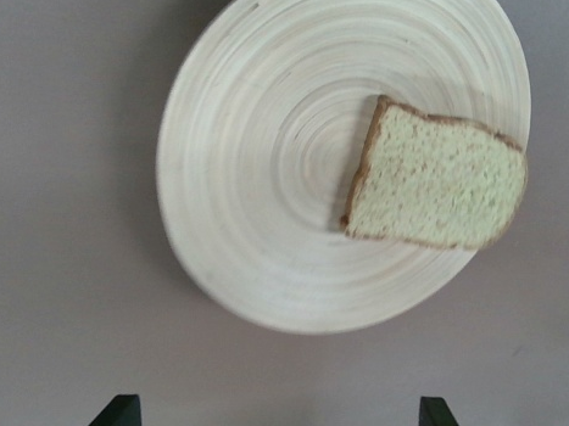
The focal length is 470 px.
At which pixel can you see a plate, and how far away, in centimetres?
(271, 168), 38 centimeters
